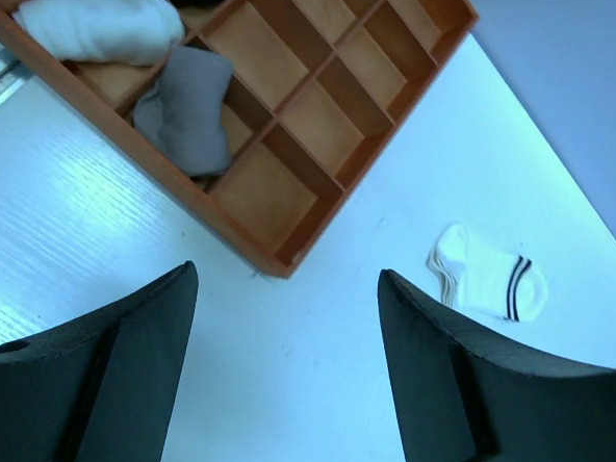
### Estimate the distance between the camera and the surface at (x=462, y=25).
42.5 centimeters

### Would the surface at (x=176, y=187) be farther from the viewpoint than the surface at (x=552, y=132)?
no

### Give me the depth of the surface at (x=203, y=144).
29.2 centimeters

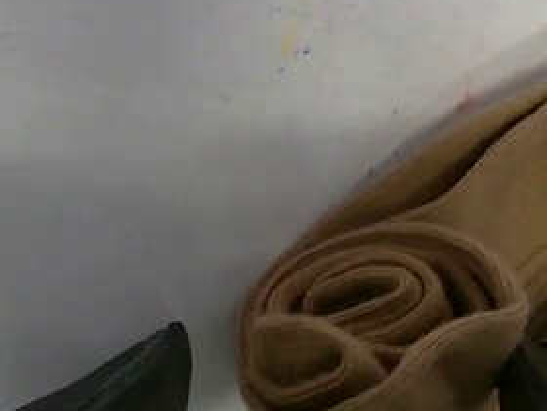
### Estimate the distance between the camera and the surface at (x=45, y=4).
12.3 centimeters

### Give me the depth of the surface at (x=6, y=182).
12.9 centimeters

